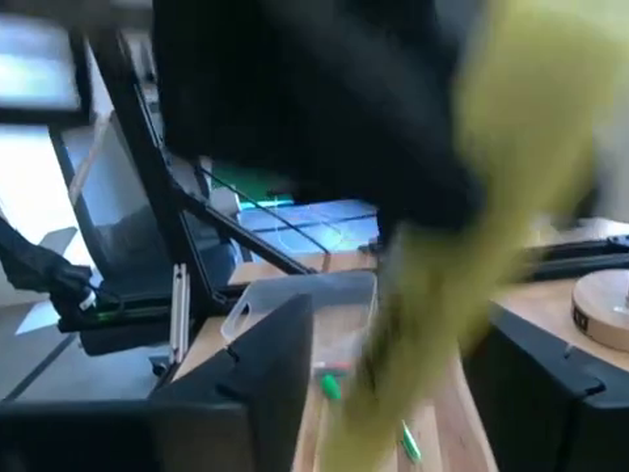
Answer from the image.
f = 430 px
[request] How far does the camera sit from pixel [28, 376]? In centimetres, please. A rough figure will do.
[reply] From the lens, pixel [28, 376] is about 215 cm away.
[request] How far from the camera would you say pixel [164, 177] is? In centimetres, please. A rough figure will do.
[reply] The depth of pixel [164, 177] is 64 cm.
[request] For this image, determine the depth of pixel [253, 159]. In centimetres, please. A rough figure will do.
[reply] The distance from the camera to pixel [253, 159] is 9 cm.
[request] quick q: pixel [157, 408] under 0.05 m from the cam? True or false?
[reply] True
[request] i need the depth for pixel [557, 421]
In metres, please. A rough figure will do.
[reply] From where the picture was taken, pixel [557, 421] is about 0.06 m away.
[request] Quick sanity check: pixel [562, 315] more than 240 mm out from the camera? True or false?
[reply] True
